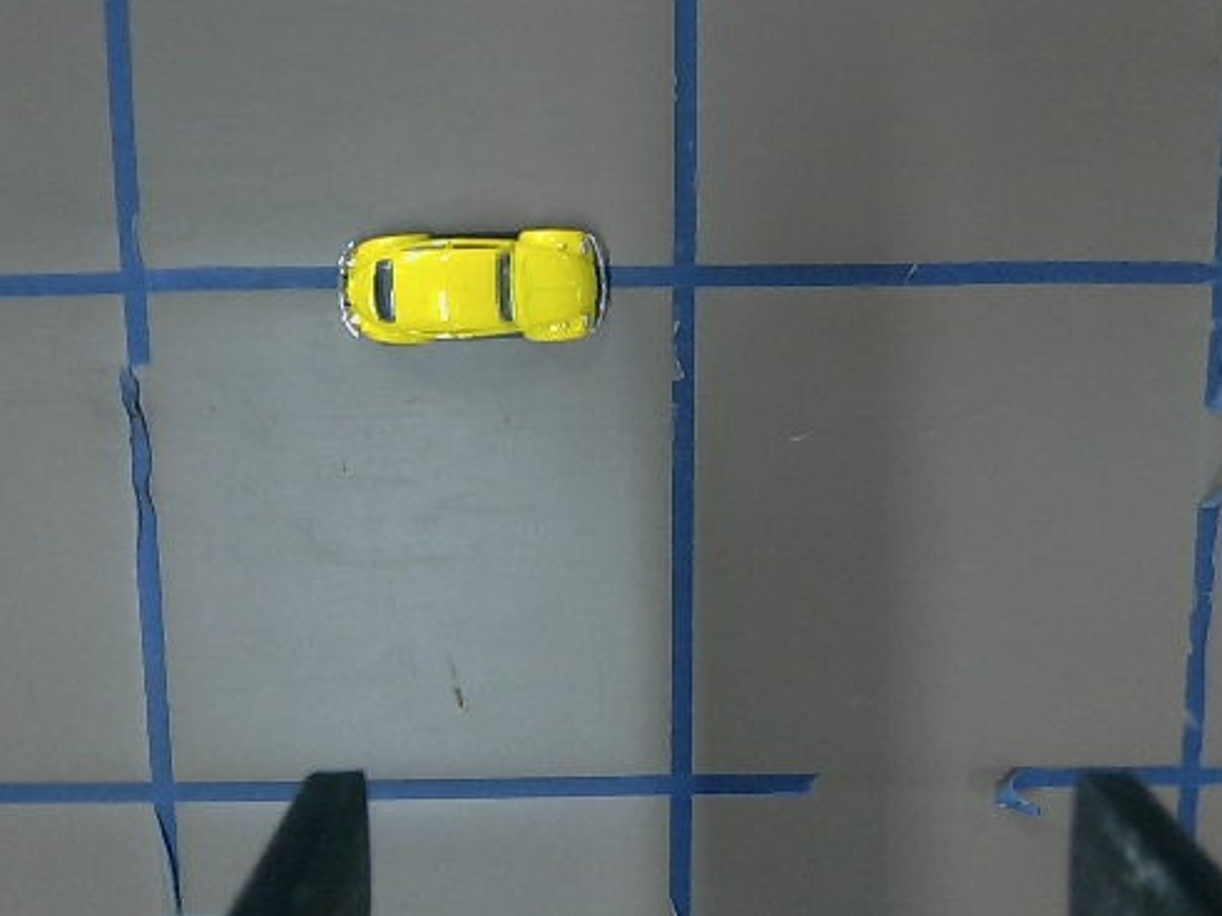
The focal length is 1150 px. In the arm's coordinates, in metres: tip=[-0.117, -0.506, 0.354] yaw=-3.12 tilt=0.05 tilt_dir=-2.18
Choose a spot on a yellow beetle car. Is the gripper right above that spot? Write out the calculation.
Yellow beetle car: at (533, 282)
Spot straight below the gripper: (633, 454)
Error right in the picture ≈ -0.040 m
Error up in the picture ≈ 0.077 m
Picture right, in the arm's axes = (cos(yaw), sin(yaw)) = (cos(-3.12), sin(-3.12)) = (-1.000, -0.022)
Picture up, in the arm's axes = (-sin(yaw), cos(yaw)) = (0.022, -1.000)
Move = error right × picture right + error up × picture up = -0.040 × (-1.000, -0.022) + 0.077 × (0.022, -1.000) = (0.042, -0.076) m
Target = tip + move = (-0.117, -0.506) + (0.042, -0.076) = (-0.075, -0.582) m
Distance to move = √(0.042² + (-0.076)²) = 0.087 m
Lined up (within 0.02 m)? 0.087 ≥ 0.02, so no
